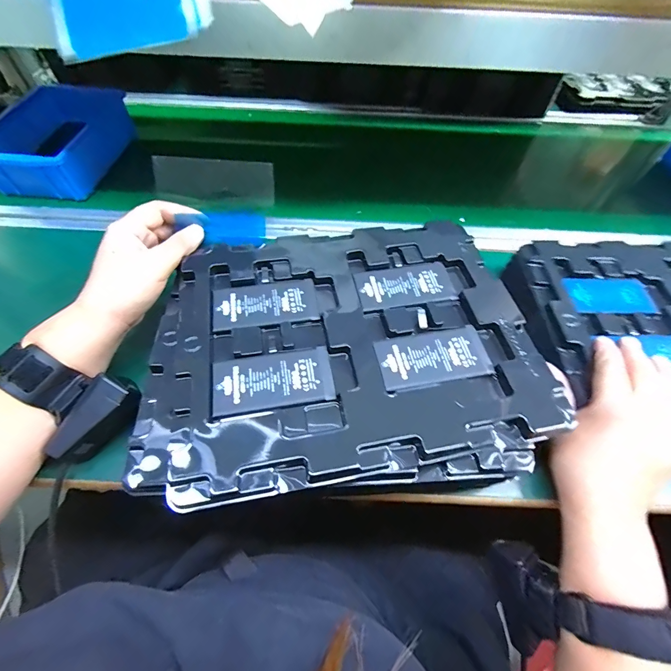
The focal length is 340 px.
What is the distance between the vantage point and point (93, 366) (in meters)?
0.285

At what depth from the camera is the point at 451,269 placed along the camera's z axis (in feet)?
1.027

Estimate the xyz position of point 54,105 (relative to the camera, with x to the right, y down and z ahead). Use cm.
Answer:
(-44.6, -36.5, 53.5)

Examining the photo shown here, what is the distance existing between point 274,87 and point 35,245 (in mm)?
522

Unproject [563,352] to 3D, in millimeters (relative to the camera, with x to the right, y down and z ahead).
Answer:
(211, 15, 312)

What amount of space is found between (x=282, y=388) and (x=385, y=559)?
33.7 centimetres

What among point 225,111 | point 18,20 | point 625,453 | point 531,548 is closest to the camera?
point 625,453

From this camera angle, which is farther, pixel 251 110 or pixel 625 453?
pixel 251 110

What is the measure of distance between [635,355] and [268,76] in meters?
0.736

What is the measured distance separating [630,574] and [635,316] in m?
0.228

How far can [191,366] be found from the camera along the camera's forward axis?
24.7 cm

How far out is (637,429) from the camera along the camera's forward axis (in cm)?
24.2

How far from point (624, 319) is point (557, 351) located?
7.9 cm

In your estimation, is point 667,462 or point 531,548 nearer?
point 667,462

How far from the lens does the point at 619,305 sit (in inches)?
13.21

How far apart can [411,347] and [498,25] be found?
301 mm

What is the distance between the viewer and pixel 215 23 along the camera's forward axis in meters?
0.287

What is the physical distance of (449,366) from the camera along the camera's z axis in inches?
10.21

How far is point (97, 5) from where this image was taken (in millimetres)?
286

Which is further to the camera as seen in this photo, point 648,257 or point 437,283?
point 648,257

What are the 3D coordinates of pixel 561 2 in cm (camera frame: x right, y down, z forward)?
(19.5, -28.8, 29.1)

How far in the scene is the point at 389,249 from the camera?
0.324 meters

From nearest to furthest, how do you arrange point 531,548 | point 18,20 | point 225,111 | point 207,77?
point 531,548 < point 18,20 < point 225,111 < point 207,77
